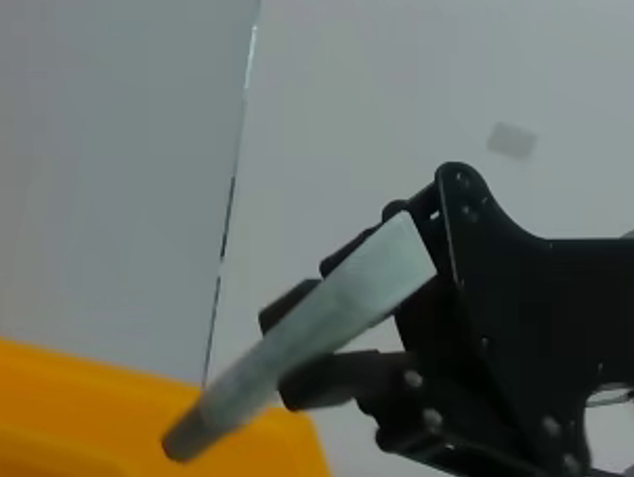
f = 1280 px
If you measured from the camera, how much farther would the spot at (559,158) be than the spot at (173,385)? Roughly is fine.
311 mm
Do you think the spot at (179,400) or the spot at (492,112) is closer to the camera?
The spot at (179,400)
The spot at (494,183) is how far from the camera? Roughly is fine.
894 mm
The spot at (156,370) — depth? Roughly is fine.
892 mm
